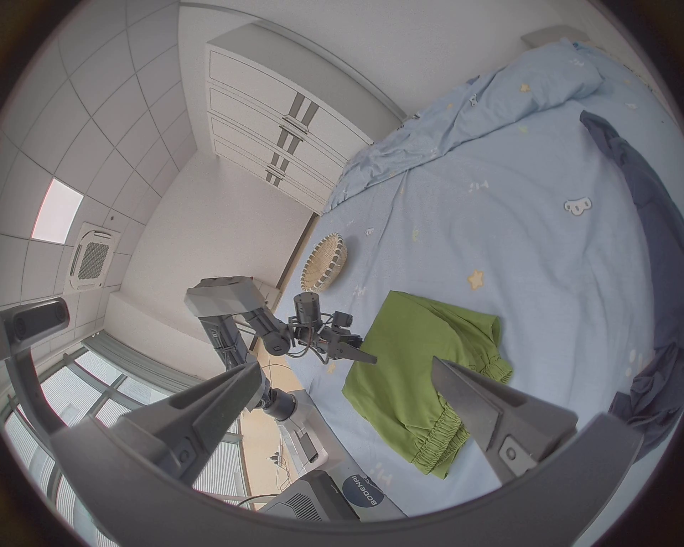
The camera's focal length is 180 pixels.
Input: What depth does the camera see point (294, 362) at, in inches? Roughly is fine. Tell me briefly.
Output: About 27 in from the camera.
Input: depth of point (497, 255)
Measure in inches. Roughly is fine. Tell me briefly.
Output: About 10 in.
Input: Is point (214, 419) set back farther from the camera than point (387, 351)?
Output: No
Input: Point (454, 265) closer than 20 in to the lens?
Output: Yes
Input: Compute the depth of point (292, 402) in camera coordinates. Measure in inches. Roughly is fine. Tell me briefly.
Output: Depth: 18 in.
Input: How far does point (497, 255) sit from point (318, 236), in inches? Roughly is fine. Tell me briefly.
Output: approx 43 in
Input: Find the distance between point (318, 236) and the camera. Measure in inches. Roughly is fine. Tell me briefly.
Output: 49 in.
